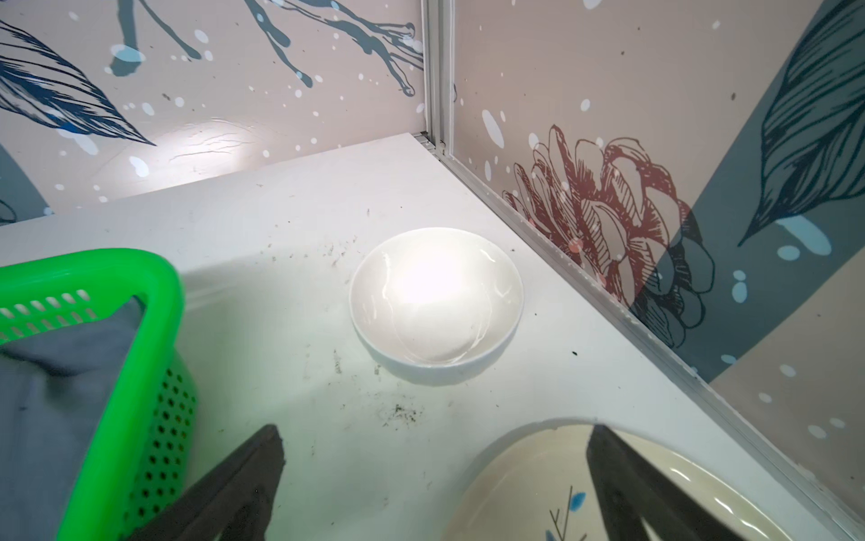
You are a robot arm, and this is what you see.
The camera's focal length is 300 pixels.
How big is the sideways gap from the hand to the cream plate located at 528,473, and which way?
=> 5.8 centimetres to the right
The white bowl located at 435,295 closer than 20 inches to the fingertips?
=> Yes
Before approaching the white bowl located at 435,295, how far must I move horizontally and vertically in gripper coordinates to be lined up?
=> 0.1 centimetres to the right, then 6.0 centimetres down
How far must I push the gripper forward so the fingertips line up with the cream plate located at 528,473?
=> 5.1 centimetres
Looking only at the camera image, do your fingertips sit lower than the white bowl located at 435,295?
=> Yes
